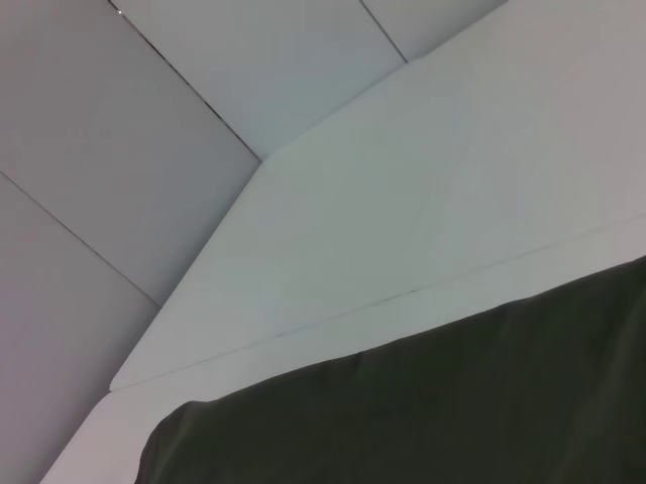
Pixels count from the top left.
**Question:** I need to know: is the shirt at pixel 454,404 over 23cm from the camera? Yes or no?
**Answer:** Yes.

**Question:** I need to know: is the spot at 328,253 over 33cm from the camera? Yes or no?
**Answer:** Yes.

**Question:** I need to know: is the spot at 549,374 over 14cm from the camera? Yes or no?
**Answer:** Yes.

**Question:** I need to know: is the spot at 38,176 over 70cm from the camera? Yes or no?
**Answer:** Yes.

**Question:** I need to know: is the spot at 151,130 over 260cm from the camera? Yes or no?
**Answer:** No.

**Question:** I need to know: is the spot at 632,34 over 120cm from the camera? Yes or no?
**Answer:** No.

